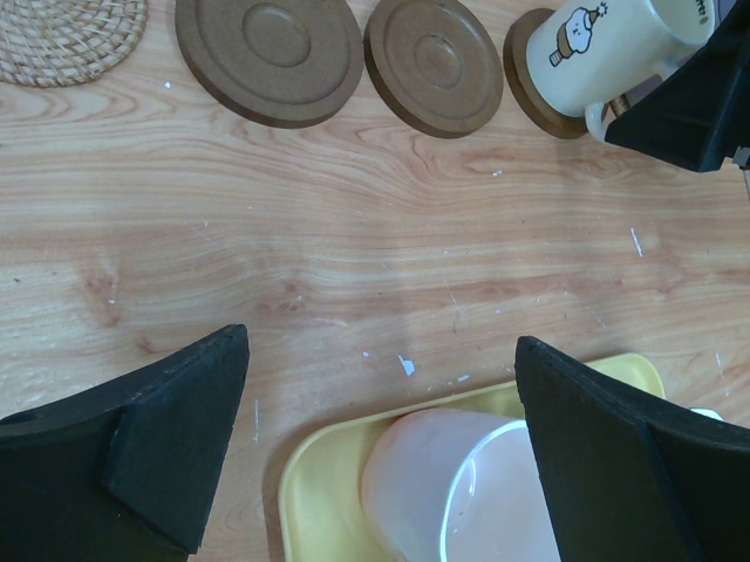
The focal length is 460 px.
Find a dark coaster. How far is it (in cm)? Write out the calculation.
Pixel: (279, 61)
Edges: (188, 63), (362, 63)
Size in pixels = 362 − 188 = 174 px
Real size ≈ 10.4 cm
Distance = focal length × real size ÷ size in pixels = 460 × 10.4 ÷ 174 = 27.5 cm
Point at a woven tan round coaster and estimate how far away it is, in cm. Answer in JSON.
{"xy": [55, 41], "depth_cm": 21.9}
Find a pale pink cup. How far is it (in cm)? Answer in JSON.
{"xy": [451, 486], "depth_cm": 17.8}
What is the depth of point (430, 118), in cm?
30.6
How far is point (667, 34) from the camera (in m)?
0.281
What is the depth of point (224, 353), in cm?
12.8
